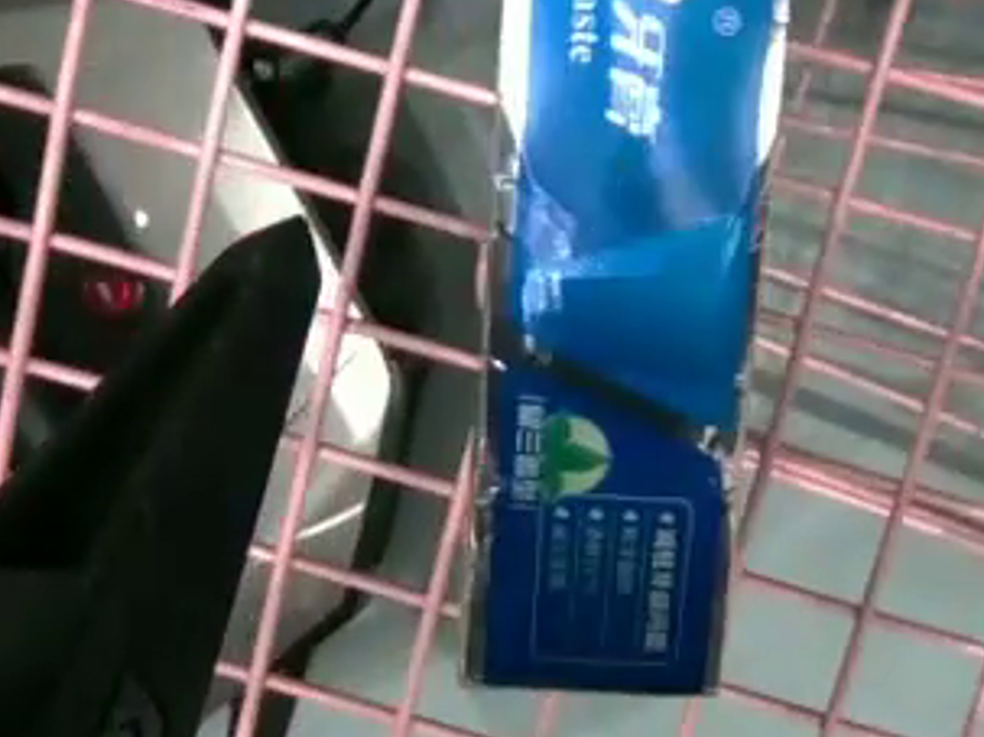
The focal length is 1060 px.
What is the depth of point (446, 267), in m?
0.733
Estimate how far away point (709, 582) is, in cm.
14.2
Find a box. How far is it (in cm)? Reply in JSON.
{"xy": [657, 134], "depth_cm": 13.5}
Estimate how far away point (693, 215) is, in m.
0.136
